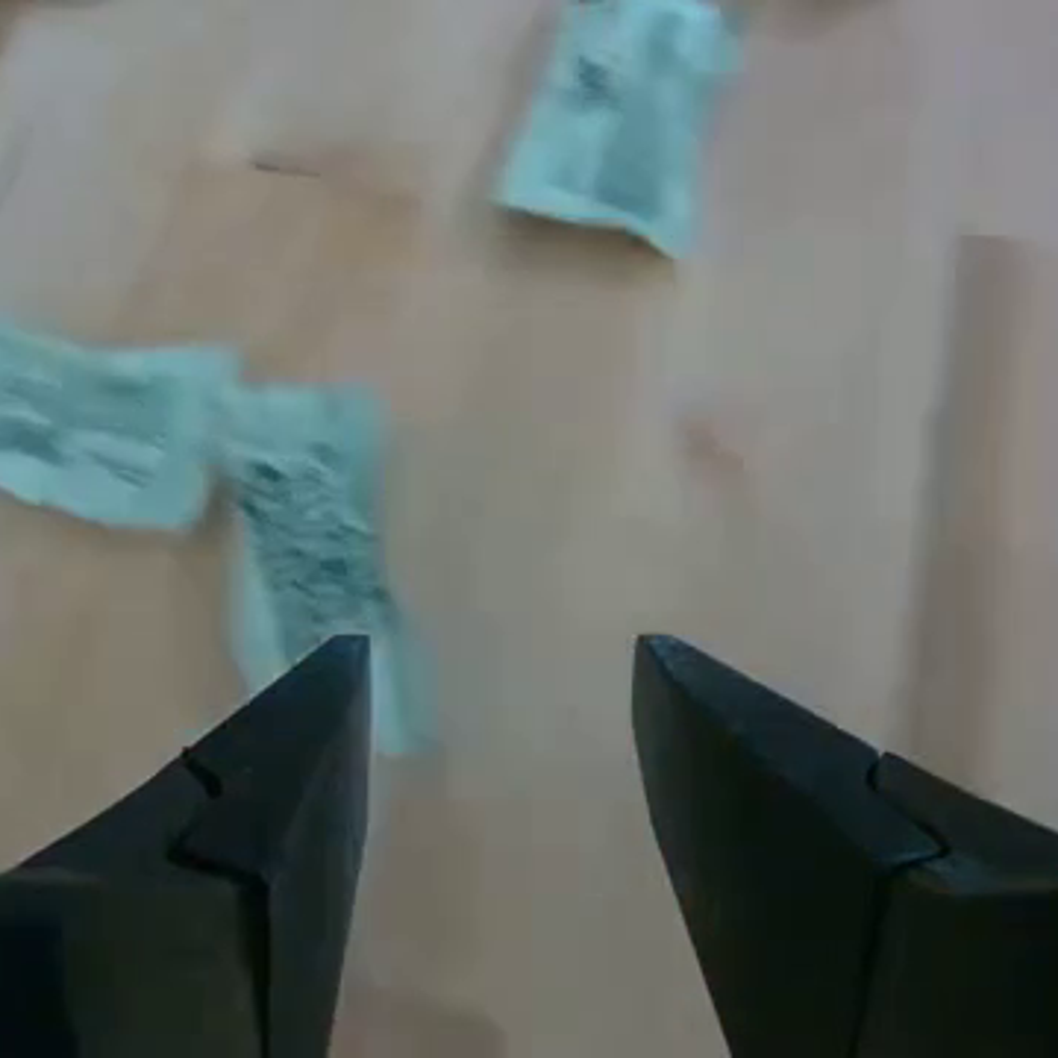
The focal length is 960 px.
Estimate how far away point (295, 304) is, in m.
0.16
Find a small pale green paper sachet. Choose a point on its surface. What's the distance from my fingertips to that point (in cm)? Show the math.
Where the fingertips would meet: at (525, 688), depth ≈ 10.9 cm
Small pale green paper sachet: at (645, 57), depth ≈ 16.8 cm
Ahead = object depth - fingertip depth = 16.8 - 10.9 = 5.9 cm
Right of the fingertips ≈ 2.7 cm
Down from the fingertips ≈ -10.1 cm
Total distance = sqrt(ahead^2 + right^2 + down^2) = sqrt(5.9^2 + 2.7^2 + (-10.1)^2) = 12.0 cm
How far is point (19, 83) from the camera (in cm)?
18.1
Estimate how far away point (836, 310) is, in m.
0.15
